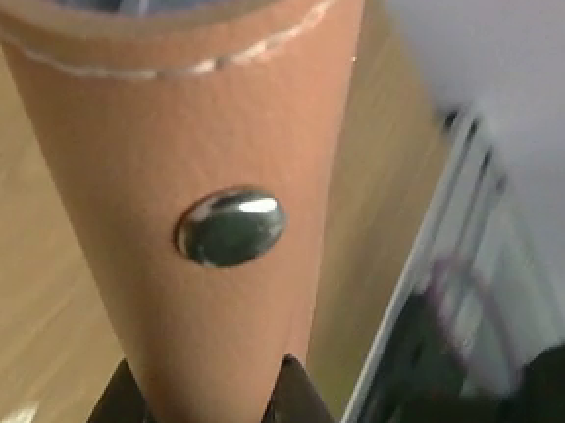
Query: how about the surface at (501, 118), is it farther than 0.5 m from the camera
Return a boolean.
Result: true
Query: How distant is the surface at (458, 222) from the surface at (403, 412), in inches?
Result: It comes to 8.1 in.
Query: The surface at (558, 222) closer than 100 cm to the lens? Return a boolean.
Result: true
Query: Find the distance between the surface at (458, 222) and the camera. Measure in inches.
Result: Looks like 22.8 in.
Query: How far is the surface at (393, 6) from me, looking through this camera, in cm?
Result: It's roughly 57.9 cm from the lens.
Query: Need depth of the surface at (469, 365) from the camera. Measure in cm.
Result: Roughly 54.1 cm from the viewpoint.
